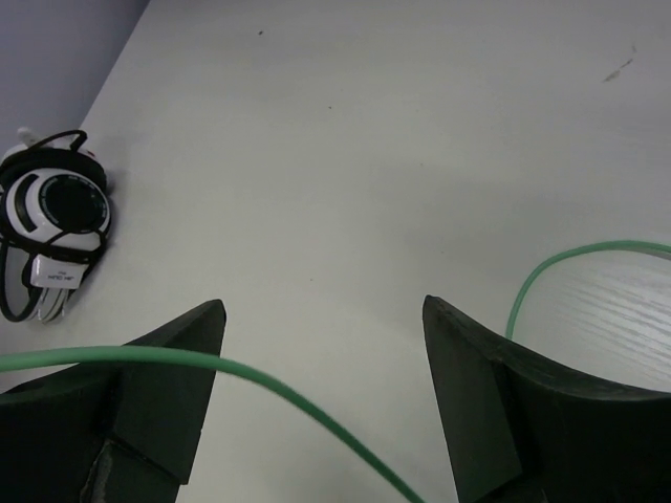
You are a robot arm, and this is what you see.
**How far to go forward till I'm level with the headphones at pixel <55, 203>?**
about 21.8 cm

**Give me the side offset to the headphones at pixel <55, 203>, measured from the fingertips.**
left by 27.2 cm

